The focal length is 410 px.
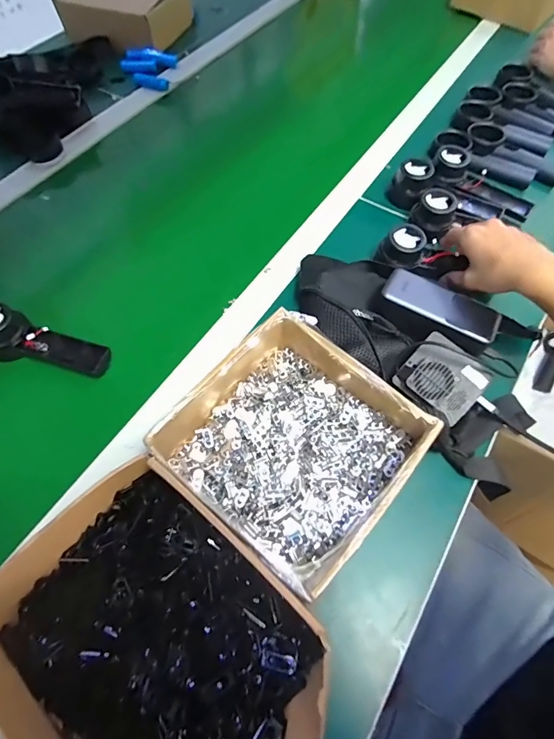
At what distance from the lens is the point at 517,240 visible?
1.443 ft

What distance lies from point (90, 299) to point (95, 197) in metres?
0.303

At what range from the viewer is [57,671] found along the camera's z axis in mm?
328

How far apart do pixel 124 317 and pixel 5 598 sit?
100.6 centimetres

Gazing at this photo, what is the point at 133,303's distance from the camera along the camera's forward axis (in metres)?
1.272

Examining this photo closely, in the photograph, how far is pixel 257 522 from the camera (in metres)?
0.380

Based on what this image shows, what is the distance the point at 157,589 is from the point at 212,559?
0.055 metres

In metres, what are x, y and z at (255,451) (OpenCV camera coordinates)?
(-0.022, 0.085, 0.419)

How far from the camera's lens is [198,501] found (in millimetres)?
339

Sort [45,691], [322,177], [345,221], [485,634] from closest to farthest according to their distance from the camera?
[45,691]
[485,634]
[345,221]
[322,177]

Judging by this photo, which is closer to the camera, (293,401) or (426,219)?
(293,401)

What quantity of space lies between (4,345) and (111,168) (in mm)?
855

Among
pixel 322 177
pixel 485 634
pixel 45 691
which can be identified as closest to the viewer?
pixel 45 691

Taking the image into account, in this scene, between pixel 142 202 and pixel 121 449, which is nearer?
pixel 121 449

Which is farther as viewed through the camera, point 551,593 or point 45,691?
point 551,593

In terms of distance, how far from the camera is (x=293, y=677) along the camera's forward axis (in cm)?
31.9

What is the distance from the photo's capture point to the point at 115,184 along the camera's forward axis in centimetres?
114.4

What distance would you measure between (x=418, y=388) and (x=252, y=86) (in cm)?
119.7

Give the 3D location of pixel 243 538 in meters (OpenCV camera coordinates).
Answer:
(-0.027, 0.136, 0.327)

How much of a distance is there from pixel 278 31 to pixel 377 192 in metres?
0.827

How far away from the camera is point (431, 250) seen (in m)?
0.540

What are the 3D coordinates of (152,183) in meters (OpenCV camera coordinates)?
(-0.359, -0.535, 1.171)

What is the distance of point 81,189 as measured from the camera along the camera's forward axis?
1.132 m
